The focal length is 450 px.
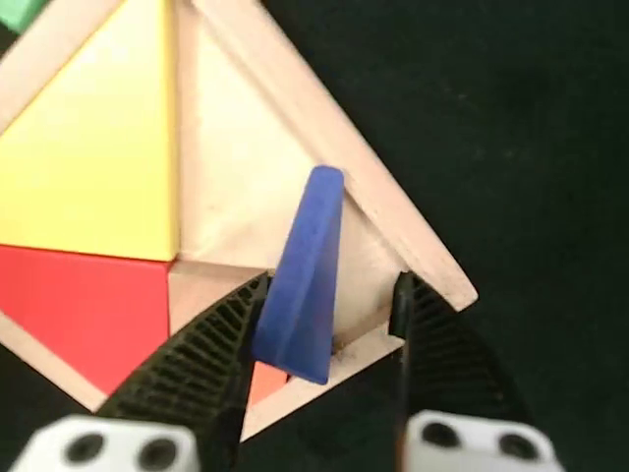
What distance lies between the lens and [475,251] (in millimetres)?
131

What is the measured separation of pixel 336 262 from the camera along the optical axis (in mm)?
120

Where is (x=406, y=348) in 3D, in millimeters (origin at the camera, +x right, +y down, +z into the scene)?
(21, 26, 99)

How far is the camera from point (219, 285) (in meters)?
0.13

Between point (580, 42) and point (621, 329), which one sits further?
point (621, 329)

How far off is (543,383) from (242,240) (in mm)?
113

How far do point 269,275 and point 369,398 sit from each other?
0.06 m

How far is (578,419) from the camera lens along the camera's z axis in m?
0.16

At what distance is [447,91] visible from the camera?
0.11 meters

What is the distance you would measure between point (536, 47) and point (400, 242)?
58 mm

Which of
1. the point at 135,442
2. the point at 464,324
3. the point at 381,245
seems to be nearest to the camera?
the point at 135,442

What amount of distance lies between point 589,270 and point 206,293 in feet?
0.37

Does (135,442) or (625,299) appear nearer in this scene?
(135,442)

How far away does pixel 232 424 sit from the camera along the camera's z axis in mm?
91

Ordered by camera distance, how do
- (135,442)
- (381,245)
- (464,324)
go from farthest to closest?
(381,245), (464,324), (135,442)

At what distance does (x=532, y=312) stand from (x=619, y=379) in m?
0.05

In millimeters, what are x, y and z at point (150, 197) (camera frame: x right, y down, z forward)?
(-41, -8, 117)

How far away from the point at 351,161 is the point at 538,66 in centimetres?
5.1

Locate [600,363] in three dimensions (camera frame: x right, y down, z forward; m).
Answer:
(0.097, 0.045, 0.149)

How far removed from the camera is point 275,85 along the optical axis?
0.11 m

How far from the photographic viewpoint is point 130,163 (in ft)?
0.37

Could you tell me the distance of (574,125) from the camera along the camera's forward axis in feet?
0.38

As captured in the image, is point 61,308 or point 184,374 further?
point 61,308
